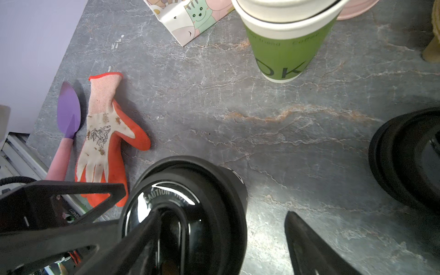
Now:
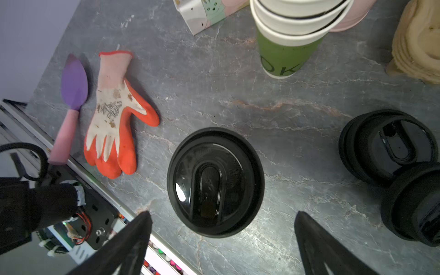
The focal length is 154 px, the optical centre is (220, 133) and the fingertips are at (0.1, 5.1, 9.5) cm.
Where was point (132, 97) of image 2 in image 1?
[120, 120]
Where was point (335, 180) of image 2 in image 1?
[370, 207]
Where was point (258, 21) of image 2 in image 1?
[242, 14]
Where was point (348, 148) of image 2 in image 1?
[384, 162]
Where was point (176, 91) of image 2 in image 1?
[167, 109]
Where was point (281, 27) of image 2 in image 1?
[272, 13]
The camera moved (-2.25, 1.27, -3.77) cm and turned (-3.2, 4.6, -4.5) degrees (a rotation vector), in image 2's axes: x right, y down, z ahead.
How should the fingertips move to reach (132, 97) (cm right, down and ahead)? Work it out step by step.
Same point in image 1: (120, 120)
Lens distortion: small
With the camera's turn undone = (120, 120) rotated by (3.2, -4.6, 4.5) degrees = (102, 101)
Shift in x = 102 - 132 = -30 px
Pixels from centre = 102 - 220 = -118 px
Depth = (focal length · move right - pixels from centre · move ahead) / shift = (154 · (-2.25) - (-118) · (-3.77)) / (-30) = (-346.5 - 444.86) / (-30) = -791.36 / (-30) = 26.4 cm
Right of the camera ≈ -15.2 cm
Down from the camera ≈ -5.9 cm
From the fingertips = (right, down, depth) - fingertips = (-15.2, -5.9, 26.4) - (0.1, 5.1, 9.5) = (-15.3, -11.0, 16.9) cm
Between the fingers? no
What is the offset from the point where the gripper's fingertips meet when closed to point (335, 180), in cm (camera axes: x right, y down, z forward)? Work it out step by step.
Same point in image 1: (370, 207)
Lens distortion: small
With the camera's turn undone = (370, 207) rotated by (3.2, -4.6, 4.5) degrees = (339, 202)
Shift in y = 202 - 180 = 22 px
Pixels from centre = 202 - 133 = 69 px
Depth = (focal length · move down - pixels from centre · move ahead) / shift = (154 · 1.27 - 69 · (-3.77)) / 22 = (195.58 - (-260.13)) / 22 = 455.71 / 22 = 20.7 cm
Right of the camera ≈ 15.4 cm
Down from the camera ≈ 5.9 cm
From the fingertips = (right, down, depth) - fingertips = (15.4, 5.9, 20.7) - (0.1, 5.1, 9.5) = (15.3, 0.8, 11.2) cm
Between the fingers? no
